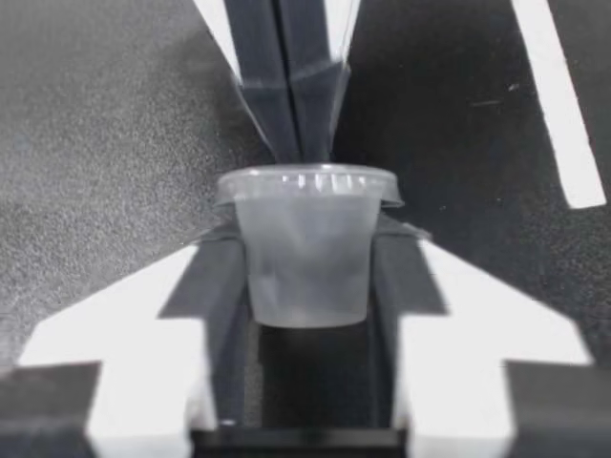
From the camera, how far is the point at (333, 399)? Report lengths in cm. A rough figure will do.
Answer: 14
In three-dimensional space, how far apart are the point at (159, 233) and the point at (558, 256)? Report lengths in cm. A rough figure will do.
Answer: 10
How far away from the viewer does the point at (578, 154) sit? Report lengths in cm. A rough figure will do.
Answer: 14
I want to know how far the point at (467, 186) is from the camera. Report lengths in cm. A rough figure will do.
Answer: 15
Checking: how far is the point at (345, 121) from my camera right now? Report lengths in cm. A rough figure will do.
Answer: 16
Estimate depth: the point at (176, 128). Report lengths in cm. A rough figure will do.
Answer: 16
